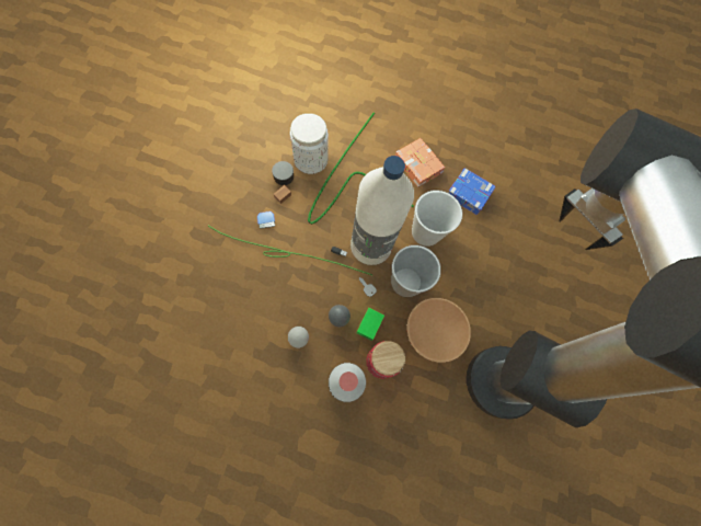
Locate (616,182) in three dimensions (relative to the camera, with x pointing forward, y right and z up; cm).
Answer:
(47.1, 31.5, 9.6)

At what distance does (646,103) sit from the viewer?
1.014 metres

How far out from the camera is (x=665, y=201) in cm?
40.9

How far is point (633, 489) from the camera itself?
28.48 inches

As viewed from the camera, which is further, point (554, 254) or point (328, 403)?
point (554, 254)

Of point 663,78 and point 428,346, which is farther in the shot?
point 663,78

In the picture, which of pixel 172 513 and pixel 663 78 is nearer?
pixel 172 513

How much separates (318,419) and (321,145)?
0.533 meters

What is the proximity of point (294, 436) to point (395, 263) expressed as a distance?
37.0cm

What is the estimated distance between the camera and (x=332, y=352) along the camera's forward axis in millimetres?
772

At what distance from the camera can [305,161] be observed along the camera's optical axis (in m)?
0.844

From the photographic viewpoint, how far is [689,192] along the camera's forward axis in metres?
0.403

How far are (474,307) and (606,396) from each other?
0.358 metres

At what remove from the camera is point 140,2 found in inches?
40.47

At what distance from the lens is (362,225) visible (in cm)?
68.0

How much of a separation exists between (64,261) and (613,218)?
3.275ft

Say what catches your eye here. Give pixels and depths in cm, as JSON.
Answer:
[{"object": "jar", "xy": [386, 359], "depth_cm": 68.0}, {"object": "block", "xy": [370, 324], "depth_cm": 76.7}, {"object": "ball", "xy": [338, 316], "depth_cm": 75.2}]

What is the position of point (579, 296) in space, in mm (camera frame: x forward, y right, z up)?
(837, 484, -70)
